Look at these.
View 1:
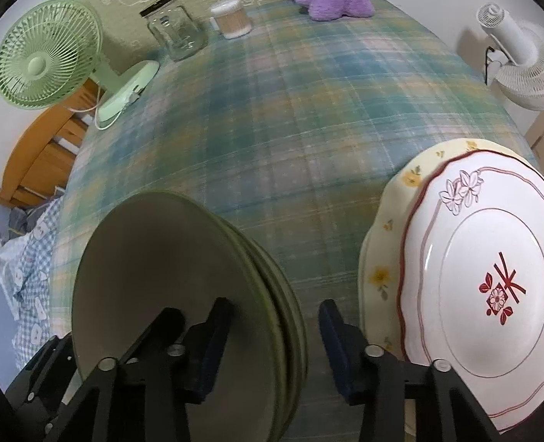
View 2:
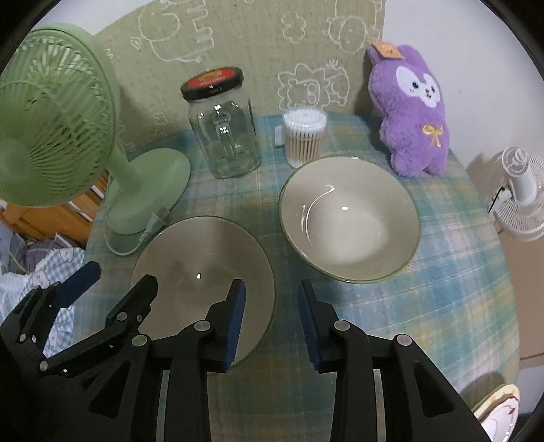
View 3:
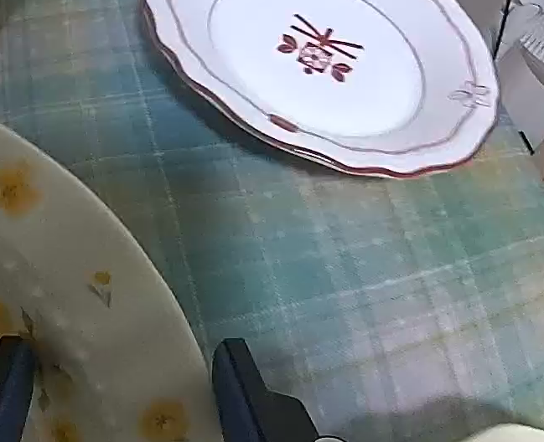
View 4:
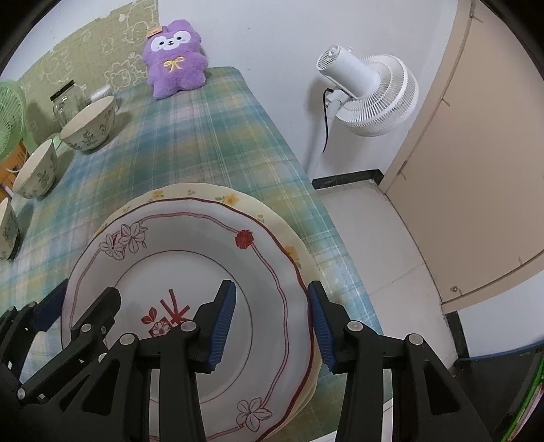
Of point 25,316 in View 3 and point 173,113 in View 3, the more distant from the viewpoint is point 173,113 in View 3.
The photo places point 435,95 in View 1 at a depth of 184 millimeters.
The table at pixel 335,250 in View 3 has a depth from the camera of 205 millimeters.
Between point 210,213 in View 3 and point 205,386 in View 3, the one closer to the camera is point 205,386 in View 3.
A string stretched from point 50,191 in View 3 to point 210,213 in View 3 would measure 97 millimeters.
